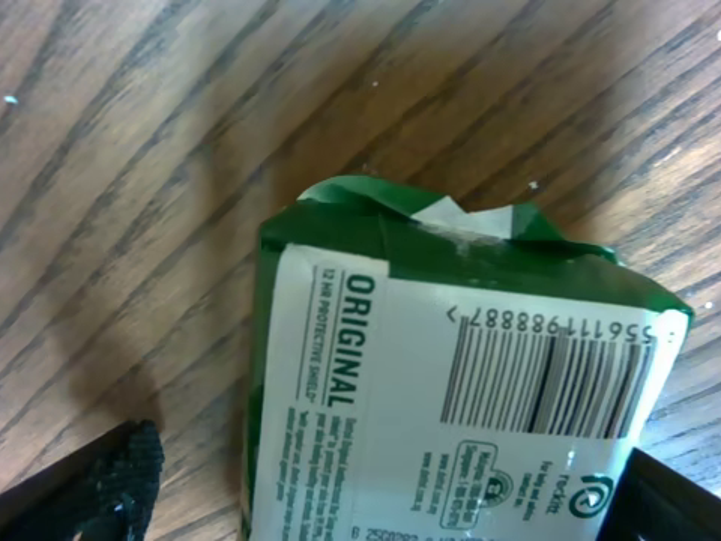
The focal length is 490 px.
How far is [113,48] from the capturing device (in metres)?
0.07

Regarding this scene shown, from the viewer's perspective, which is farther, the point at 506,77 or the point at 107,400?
the point at 107,400

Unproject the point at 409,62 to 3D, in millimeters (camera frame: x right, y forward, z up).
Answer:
(7, 73, 31)

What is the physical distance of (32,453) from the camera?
0.11 meters

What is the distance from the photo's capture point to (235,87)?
75 millimetres

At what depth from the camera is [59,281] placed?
0.09m

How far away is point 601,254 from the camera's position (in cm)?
8.2

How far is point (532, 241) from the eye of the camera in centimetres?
7.7

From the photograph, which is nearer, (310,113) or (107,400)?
(310,113)

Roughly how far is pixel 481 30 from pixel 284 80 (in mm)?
30

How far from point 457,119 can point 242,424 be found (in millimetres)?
72

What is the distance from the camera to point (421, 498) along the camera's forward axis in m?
0.07

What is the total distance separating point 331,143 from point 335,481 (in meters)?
0.05

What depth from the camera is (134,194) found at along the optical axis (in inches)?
3.24

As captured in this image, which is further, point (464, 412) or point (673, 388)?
point (673, 388)

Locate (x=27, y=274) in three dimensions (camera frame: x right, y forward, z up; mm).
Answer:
(-62, 89, -1)
